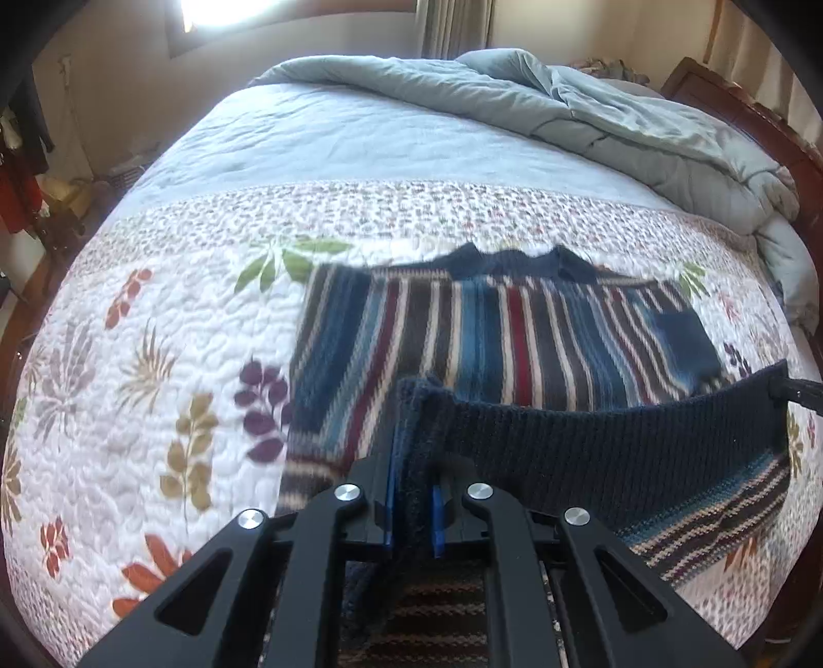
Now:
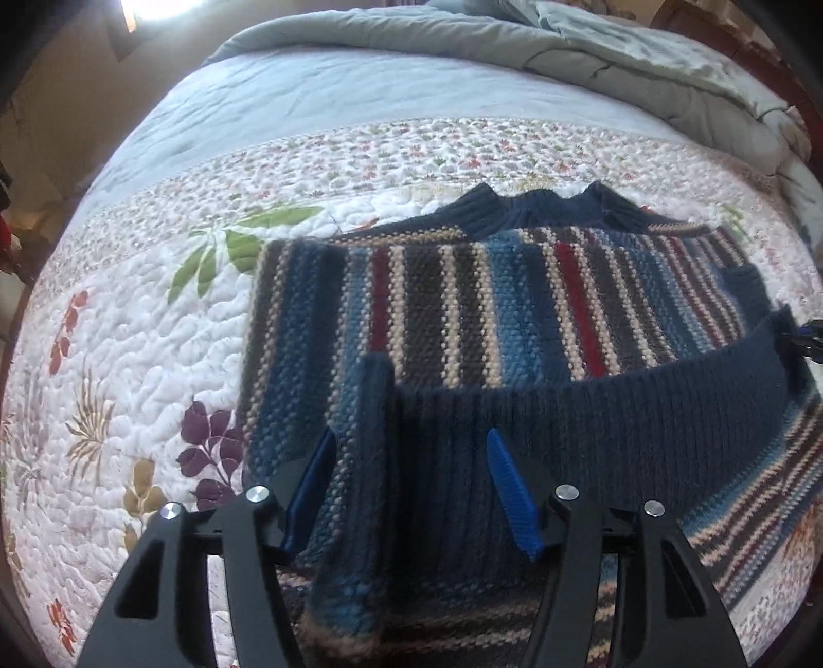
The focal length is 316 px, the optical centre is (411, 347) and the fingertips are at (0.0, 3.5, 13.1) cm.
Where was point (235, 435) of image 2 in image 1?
[281, 384]
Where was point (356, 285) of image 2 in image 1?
[376, 300]
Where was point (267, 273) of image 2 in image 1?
[316, 287]
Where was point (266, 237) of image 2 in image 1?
[313, 259]
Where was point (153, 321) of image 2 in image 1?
[220, 302]
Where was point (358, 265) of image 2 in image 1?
[378, 287]
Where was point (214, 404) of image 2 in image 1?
[268, 363]
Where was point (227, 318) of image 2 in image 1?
[282, 310]
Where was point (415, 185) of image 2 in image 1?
[422, 237]
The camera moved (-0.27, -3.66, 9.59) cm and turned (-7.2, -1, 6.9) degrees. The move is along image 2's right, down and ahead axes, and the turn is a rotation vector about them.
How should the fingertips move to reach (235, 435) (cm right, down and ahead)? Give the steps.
Match in image 1: (281, 384)
Lens distortion: too large to triangulate
Depth by eye ≈ 14.8 cm
Right of the camera ≈ -9.6 cm
Down from the camera ≈ 4.8 cm
Offset = (right, down, depth) - fingertips = (-9.6, 4.8, 14.8) - (0.0, 3.5, 13.1) = (-9.6, 1.3, 1.7) cm
Between the fingers? no
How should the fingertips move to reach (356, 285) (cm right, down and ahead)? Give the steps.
Match in image 1: (376, 300)
Lens distortion: small
Without the rotation = (376, 300) rotated by (7.2, 1, -6.9) degrees = (373, 263)
Shift in y = 263 - 285 = -22 px
Pixels from centre = 263 - 347 = -84 px
Depth = (focal length × move down - pixels from centre × move ahead) / shift = (316 × (-3.66) - (-84) × 9.59) / (-22) = (-1156.56 - (-805.56)) / (-22) = -351 / (-22) = 16.0 cm
Right of the camera ≈ -2.9 cm
Down from the camera ≈ -3.3 cm
Offset = (right, down, depth) - fingertips = (-2.9, -3.3, 16.0) - (0.0, 3.5, 13.1) = (-2.9, -6.8, 2.9) cm
Between the fingers? no
